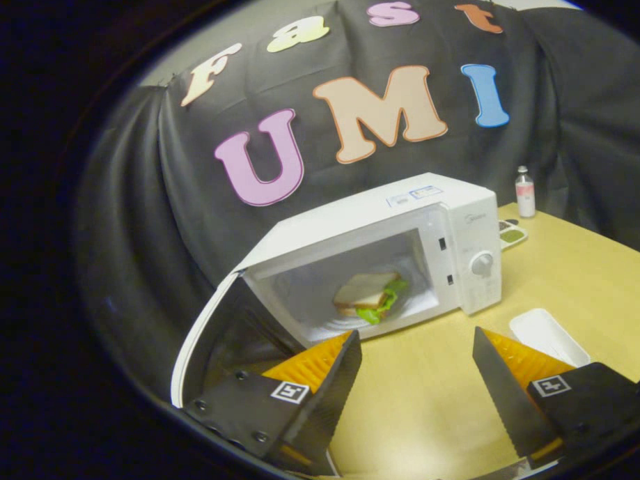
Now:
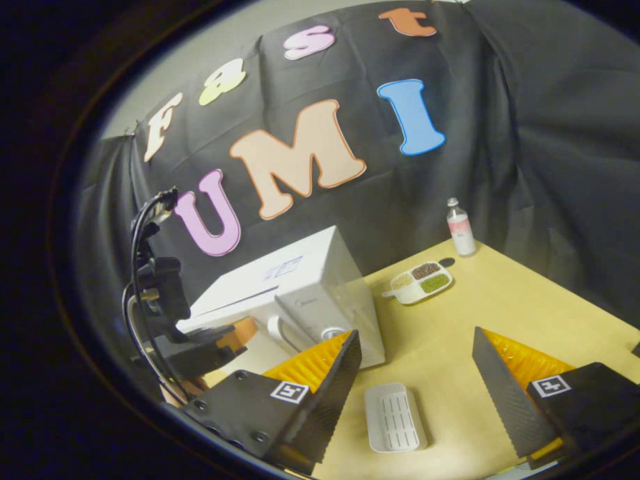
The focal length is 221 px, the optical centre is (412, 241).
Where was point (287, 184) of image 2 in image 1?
[372, 131]
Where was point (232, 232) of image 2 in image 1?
[291, 177]
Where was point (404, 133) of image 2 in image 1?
[480, 107]
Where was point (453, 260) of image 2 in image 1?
[516, 221]
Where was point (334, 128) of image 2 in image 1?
[424, 90]
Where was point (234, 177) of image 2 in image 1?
[308, 120]
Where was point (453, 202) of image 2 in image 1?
[523, 169]
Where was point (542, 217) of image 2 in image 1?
[574, 198]
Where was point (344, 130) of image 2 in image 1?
[432, 94]
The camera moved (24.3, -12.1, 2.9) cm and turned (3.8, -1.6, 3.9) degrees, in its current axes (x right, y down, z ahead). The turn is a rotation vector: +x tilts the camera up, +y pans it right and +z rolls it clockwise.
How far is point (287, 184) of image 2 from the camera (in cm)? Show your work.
In image 1: (372, 131)
Lens distortion: too large to triangulate
Estimated depth: about 55.7 cm
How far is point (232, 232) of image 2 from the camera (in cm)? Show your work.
In image 1: (291, 177)
Lens distortion: too large to triangulate
Estimated depth: about 54.9 cm
